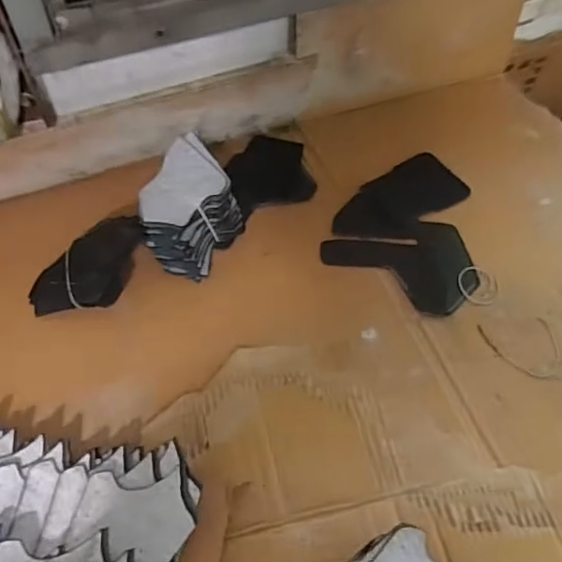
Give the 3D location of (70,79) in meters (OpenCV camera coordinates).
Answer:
(-0.258, -0.247, 0.680)

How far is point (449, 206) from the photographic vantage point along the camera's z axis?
2.386ft

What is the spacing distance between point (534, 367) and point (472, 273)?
5.11 inches

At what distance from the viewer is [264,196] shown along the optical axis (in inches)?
29.07

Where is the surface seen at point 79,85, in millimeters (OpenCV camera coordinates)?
(-251, -243, 690)

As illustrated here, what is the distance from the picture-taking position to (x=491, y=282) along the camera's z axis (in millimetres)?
663

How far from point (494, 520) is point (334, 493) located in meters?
0.152

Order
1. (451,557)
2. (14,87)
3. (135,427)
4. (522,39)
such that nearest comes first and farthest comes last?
1. (451,557)
2. (135,427)
3. (14,87)
4. (522,39)

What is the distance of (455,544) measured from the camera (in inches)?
20.34

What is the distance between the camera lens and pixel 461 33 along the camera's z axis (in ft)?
2.646

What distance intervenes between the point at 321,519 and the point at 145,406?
21.4cm

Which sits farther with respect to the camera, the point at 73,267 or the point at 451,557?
the point at 73,267

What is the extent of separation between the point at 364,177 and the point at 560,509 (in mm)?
453

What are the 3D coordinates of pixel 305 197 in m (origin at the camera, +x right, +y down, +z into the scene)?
(0.033, -0.113, 0.746)

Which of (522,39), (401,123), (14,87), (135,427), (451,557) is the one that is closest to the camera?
(451,557)

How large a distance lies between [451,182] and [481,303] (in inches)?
7.47

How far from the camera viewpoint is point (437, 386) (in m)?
0.602

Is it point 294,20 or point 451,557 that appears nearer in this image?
point 451,557

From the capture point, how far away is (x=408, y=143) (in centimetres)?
79.6

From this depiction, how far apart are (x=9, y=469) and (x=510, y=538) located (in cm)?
47.6

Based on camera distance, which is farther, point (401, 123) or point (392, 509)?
point (401, 123)

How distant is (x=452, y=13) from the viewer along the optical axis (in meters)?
0.780

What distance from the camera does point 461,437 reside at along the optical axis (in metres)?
0.575
